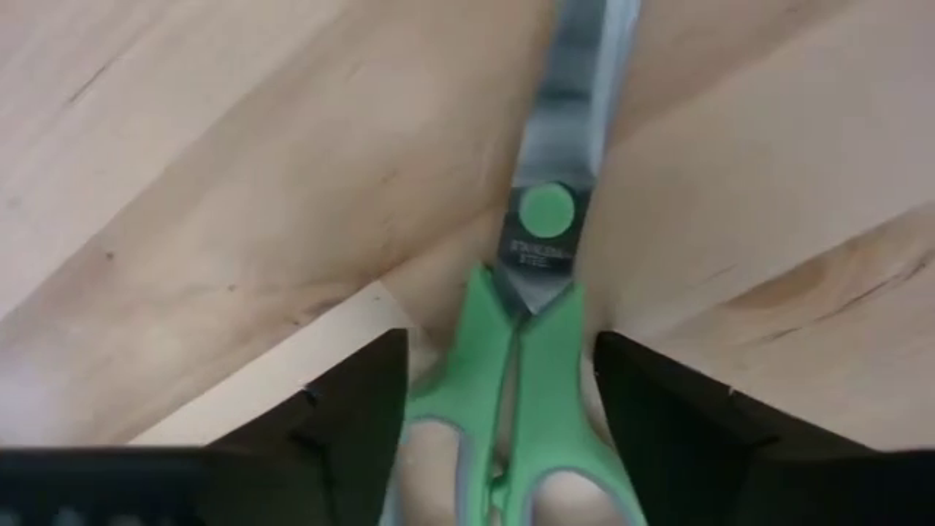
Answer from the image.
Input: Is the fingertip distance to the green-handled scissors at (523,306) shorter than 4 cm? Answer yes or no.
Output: Yes
